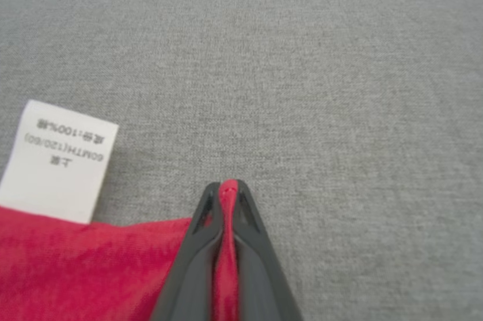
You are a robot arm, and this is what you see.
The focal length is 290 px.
teleop here, will the white care label at [64, 139] fit between the pads at 40 mm open?
a: Yes b: No
=> a
Say the depth of the white care label at [64, 139].
a: 82 mm b: 51 mm
=> a
